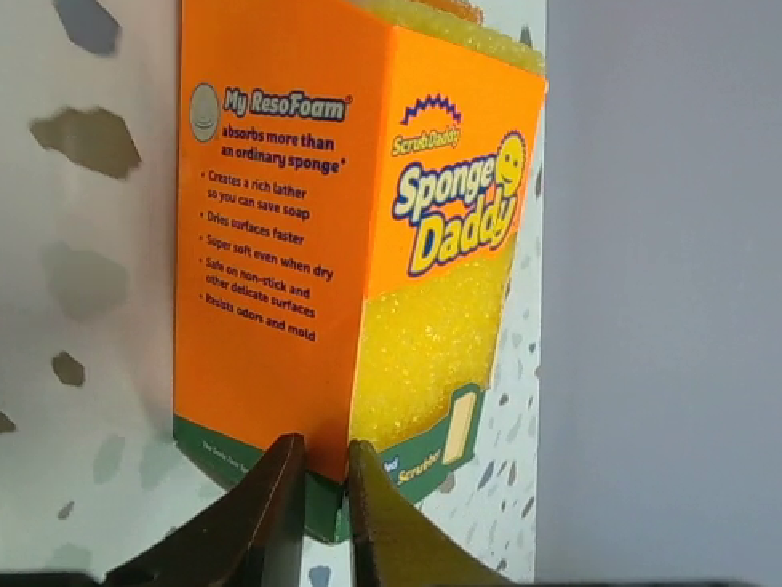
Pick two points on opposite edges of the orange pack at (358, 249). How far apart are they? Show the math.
Real size ≈ 9.0 cm
Edge pixels: (177, 245), (510, 254)
Size in pixels = √((510 − 177)² + (254 − 245)²) = 333 px
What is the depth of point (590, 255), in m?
0.367
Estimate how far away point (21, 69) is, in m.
0.130
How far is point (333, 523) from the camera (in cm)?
14.5
